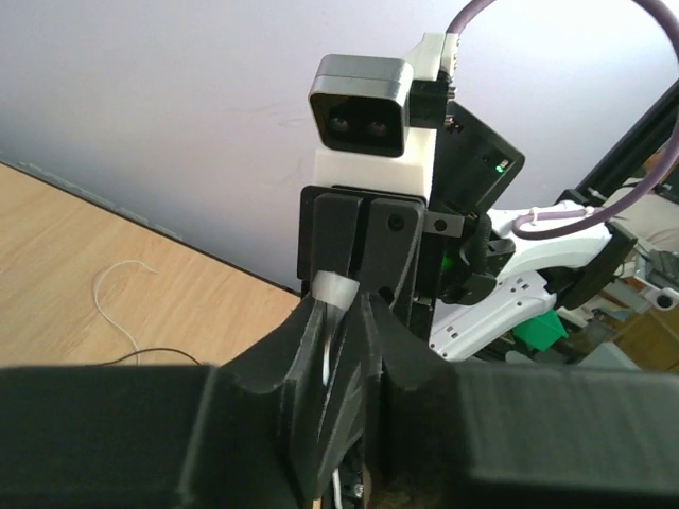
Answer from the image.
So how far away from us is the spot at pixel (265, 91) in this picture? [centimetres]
63.8 centimetres
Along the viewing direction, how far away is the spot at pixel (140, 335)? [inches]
20.9 inches
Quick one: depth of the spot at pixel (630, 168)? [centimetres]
66.9 centimetres
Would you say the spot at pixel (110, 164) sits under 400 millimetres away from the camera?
no
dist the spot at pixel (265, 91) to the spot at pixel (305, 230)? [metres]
0.508 metres
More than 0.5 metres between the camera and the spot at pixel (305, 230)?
no
